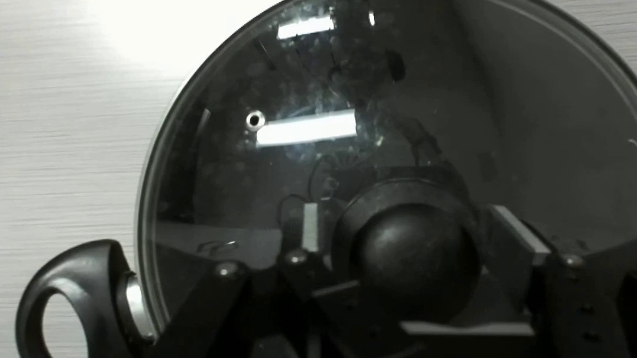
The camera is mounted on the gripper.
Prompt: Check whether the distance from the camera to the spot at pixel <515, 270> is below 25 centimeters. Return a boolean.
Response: true

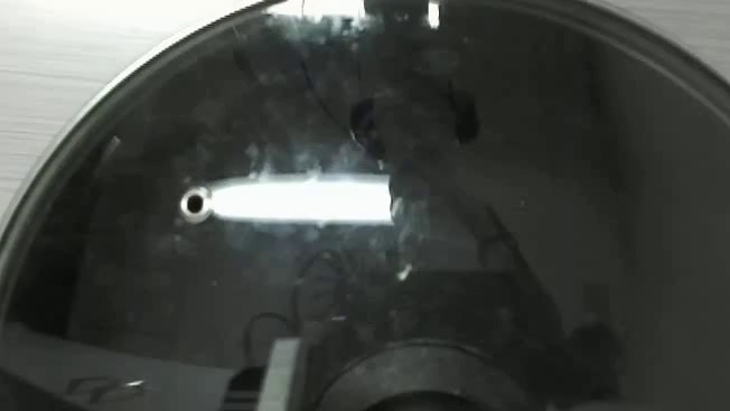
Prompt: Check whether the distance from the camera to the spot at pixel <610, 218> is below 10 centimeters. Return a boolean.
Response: false

